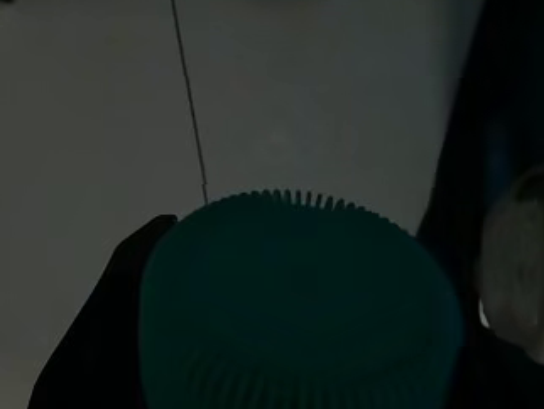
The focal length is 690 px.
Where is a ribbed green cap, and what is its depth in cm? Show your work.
Location: (301, 321)
Edge pixels: (141, 310), (442, 397)
Span in the image = sqrt((442 - 141)**2 + (397 - 310)**2) = 313 px
Real span ~ 3.1 cm
Depth = focal length * real span / span in the image = 690 * 3.1 / 313 = 6.8 cm
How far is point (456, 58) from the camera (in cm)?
61.6
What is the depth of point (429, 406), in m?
0.066
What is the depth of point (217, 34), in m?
0.643
